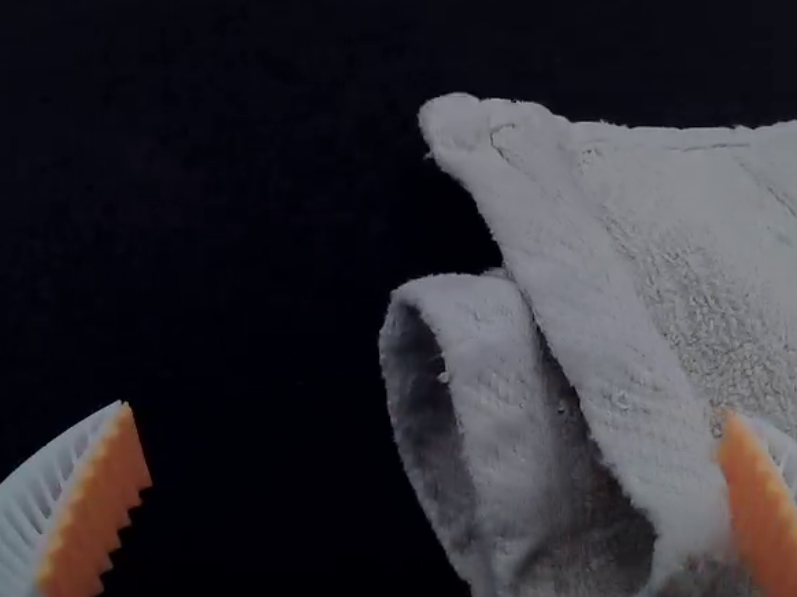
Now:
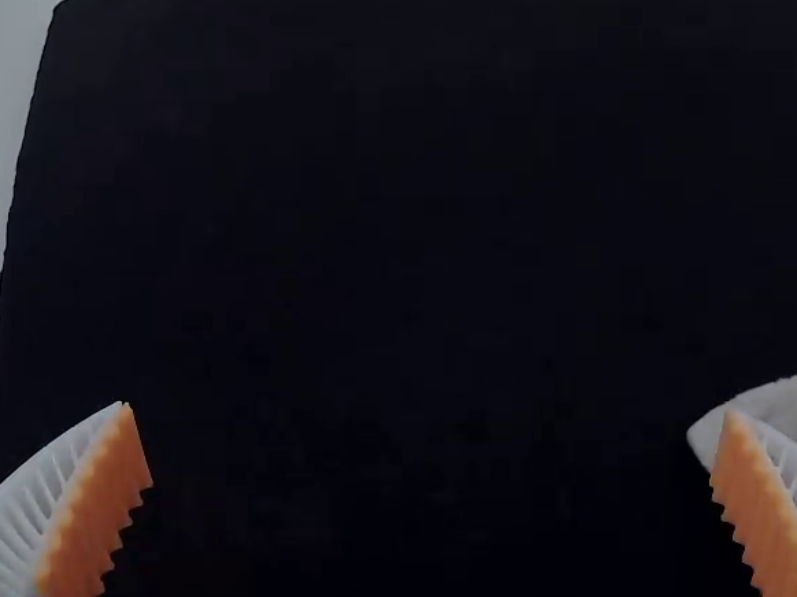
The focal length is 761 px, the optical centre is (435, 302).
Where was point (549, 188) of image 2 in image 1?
out of view
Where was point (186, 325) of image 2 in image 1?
out of view
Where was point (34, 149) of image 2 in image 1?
out of view
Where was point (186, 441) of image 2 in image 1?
[15, 70]
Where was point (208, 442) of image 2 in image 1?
[41, 69]
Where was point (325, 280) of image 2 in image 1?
out of view
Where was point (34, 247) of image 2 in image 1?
out of view
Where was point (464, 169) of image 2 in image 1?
out of view
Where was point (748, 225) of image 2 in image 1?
out of view
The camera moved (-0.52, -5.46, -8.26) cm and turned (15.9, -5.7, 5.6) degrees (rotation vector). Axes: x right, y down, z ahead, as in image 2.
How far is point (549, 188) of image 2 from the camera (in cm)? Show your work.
Match in image 1: out of view, so can't triangulate
Depth by eye: about 35.5 cm
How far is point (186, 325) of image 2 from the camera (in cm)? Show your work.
Match in image 1: out of view, so can't triangulate
Depth by eye: about 29.9 cm
